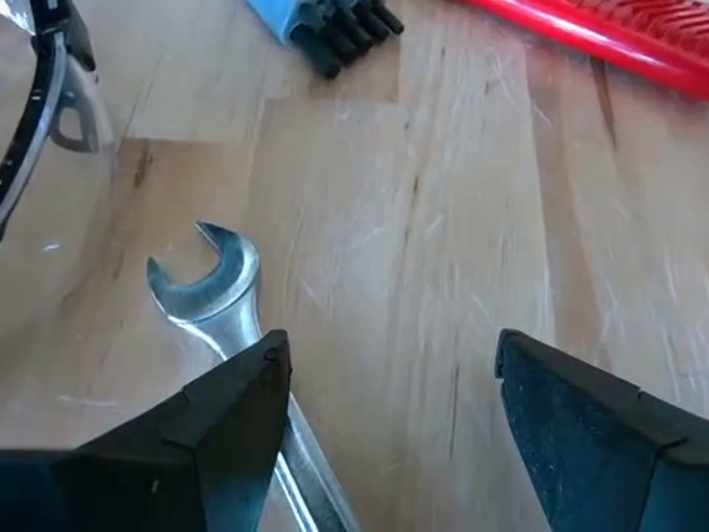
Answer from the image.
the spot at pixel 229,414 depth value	2.6 inches
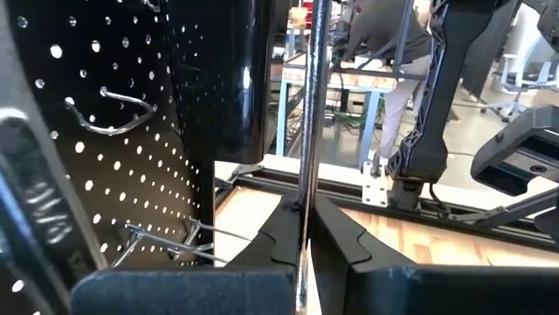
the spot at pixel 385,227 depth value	21.7 inches
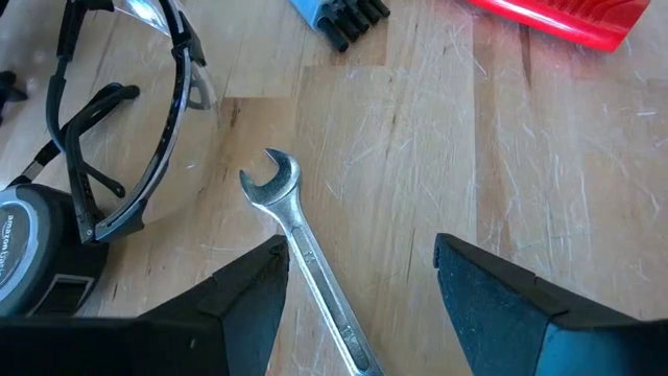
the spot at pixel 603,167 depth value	5.6 inches
